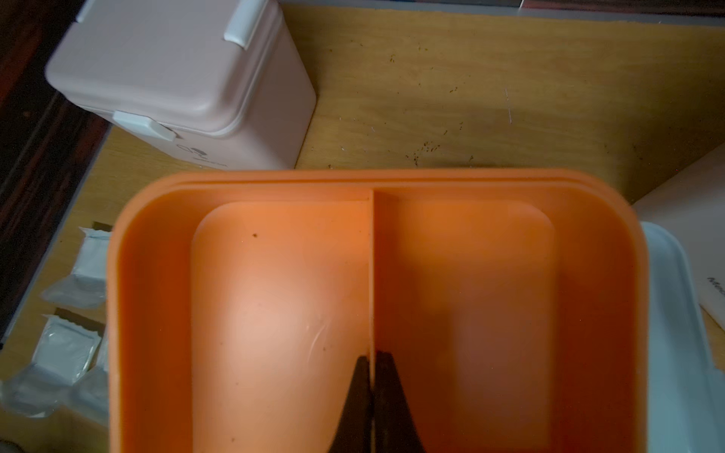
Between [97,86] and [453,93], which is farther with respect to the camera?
[453,93]

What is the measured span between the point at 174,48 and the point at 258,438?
303 millimetres

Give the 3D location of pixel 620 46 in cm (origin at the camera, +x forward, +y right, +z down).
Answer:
(34.3, 34.4, -22.5)

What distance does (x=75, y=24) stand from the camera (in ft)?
0.875

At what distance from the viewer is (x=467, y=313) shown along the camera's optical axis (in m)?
0.115

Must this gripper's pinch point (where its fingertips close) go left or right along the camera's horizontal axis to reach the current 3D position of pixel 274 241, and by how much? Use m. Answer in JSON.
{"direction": "left", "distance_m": 0.042}

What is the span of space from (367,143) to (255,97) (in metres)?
0.157

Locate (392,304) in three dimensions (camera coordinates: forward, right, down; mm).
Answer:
(115, 11, 34)

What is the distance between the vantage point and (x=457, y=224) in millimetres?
114

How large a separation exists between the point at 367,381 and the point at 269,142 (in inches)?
10.91

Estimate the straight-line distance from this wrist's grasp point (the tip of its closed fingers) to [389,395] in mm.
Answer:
22

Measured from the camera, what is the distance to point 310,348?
0.116m

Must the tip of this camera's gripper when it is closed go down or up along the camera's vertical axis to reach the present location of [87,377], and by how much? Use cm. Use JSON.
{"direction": "down", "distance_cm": 13.2}

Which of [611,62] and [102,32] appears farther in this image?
[611,62]

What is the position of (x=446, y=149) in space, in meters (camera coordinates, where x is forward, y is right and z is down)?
(0.341, 0.106, -0.094)

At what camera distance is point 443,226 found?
11.5 cm

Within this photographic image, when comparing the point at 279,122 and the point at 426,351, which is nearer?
the point at 426,351

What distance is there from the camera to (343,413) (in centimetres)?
7.0

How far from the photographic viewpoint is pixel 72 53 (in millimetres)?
257

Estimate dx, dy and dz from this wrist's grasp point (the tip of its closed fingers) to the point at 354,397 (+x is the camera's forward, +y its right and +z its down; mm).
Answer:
(-21, -4, -3)

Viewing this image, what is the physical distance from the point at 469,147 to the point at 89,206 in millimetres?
590

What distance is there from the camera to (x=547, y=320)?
0.113 m

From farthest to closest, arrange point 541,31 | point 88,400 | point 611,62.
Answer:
point 541,31, point 611,62, point 88,400

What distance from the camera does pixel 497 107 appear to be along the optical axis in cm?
34.5

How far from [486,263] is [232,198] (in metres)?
0.113

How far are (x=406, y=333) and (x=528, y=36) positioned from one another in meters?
0.449

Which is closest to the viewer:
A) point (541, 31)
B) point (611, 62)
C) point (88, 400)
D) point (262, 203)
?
point (262, 203)
